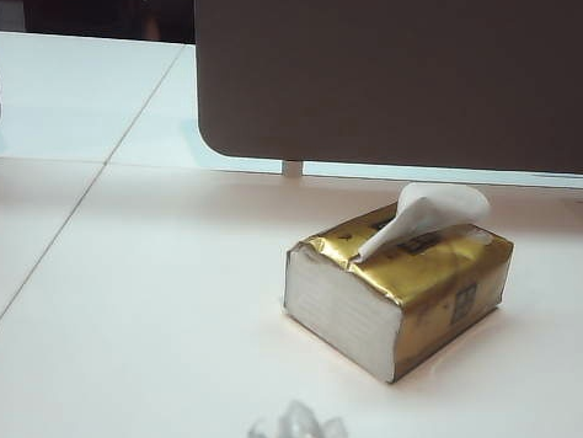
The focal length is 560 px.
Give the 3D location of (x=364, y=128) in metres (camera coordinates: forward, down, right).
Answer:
(0.597, -0.096, 0.078)

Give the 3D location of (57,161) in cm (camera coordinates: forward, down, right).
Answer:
(62.2, -6.0, -24.9)

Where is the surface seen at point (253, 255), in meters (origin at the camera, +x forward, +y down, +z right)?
(0.468, 0.030, -0.031)

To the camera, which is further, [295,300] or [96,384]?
[295,300]

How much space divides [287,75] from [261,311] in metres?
0.271

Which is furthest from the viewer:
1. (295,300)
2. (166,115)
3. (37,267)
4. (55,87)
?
(55,87)

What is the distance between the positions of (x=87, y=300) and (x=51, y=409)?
0.338ft

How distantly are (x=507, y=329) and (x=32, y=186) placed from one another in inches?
17.85

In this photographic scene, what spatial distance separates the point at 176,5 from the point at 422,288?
10.137ft

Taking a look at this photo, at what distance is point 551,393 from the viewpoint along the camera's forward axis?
1.096 feet

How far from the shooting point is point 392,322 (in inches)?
12.50

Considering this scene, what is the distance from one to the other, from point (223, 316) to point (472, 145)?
0.365 meters

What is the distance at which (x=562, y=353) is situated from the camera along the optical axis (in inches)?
14.53

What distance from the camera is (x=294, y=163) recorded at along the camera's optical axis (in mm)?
619

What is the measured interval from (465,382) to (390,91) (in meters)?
0.335

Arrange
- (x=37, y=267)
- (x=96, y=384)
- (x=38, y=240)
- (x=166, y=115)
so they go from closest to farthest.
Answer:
1. (x=96, y=384)
2. (x=37, y=267)
3. (x=38, y=240)
4. (x=166, y=115)

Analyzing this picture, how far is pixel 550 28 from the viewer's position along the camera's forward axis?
55.6cm

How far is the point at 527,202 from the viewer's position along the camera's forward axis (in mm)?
605

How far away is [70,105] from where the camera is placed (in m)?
0.805

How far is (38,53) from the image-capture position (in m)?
1.073

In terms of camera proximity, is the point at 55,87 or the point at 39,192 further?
the point at 55,87

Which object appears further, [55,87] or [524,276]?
[55,87]

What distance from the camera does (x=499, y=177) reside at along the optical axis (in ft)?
2.187
